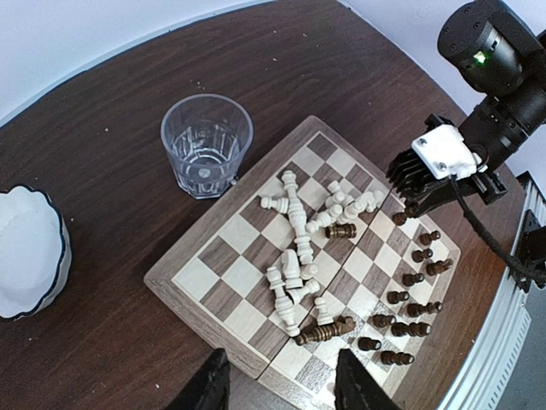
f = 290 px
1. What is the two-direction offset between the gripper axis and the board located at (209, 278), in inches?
2.8 left, 3.0 down
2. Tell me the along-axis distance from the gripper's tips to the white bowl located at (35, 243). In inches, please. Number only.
5.3
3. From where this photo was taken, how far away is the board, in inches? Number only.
10.3
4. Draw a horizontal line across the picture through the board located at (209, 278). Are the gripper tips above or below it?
below
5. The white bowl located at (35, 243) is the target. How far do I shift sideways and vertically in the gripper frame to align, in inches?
10.7 left, 1.6 down
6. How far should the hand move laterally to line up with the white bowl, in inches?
10.7 left
